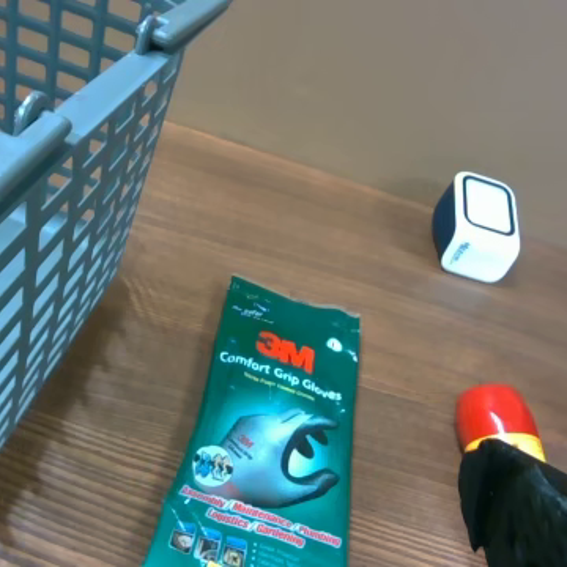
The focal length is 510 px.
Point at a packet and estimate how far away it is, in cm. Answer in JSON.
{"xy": [255, 503], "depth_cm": 35.6}
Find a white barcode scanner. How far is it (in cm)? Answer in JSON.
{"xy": [476, 233], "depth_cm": 62.2}
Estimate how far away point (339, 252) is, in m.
0.622
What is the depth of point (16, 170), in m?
0.130
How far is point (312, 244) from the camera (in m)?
0.618
